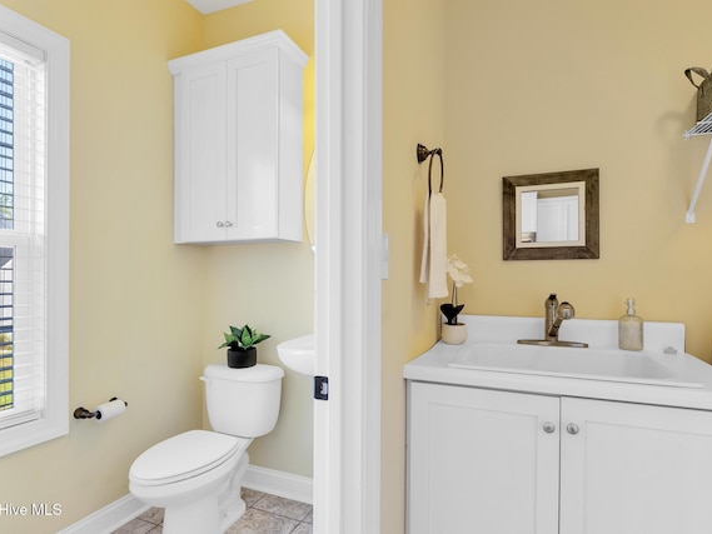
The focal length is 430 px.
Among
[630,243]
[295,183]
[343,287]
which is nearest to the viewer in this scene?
[343,287]

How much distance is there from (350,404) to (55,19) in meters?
1.99

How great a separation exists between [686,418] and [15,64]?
2.58 m

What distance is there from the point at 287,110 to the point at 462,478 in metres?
1.79

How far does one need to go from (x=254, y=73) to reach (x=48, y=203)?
3.66 ft

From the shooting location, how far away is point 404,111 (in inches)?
55.5

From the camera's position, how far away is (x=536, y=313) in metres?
1.89

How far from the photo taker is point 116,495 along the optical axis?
2001mm

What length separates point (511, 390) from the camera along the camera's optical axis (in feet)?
4.21

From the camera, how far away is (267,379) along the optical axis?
2.13 meters

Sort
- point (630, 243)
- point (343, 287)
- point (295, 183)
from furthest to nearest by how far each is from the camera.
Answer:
point (295, 183) > point (630, 243) > point (343, 287)

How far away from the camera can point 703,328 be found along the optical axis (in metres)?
1.66

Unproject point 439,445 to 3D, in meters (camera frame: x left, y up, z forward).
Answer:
(-0.26, -0.56, 1.35)

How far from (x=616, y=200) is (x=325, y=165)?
4.41 feet

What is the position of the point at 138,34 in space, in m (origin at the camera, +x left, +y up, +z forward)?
(1.09, 1.17, 2.13)

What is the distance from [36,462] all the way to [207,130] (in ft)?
5.52

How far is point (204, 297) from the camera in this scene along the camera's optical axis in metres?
2.53

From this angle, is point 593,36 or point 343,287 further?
point 593,36

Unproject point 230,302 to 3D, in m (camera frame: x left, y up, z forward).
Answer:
(0.73, -0.20, 2.46)

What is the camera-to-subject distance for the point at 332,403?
1056 mm

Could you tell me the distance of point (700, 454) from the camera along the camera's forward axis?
112 cm

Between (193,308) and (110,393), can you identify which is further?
(193,308)

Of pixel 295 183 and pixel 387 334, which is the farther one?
pixel 295 183
